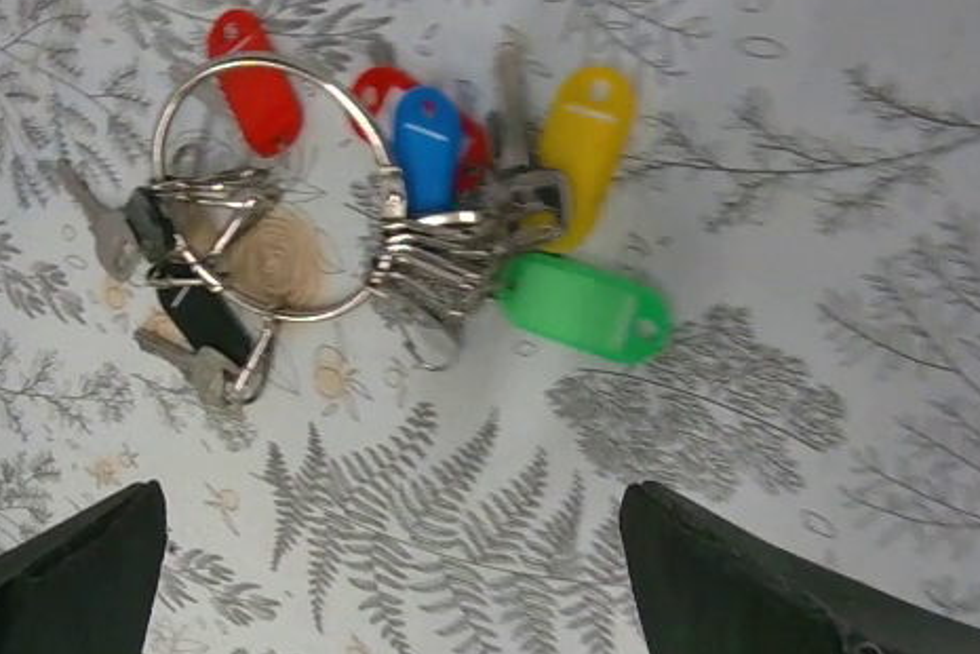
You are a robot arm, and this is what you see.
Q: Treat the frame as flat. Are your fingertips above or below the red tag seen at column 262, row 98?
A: In the frame, the fingertips are below the red tag seen at column 262, row 98.
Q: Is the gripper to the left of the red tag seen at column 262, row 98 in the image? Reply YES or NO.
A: NO
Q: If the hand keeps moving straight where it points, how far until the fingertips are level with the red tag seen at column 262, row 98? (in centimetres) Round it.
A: About 15 cm along the axis.
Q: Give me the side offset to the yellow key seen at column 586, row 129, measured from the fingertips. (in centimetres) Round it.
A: My estimate is 5 cm right.
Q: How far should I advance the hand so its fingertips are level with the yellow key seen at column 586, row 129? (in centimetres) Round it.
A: 11 cm or so.
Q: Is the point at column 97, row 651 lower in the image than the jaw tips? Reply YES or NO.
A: YES.
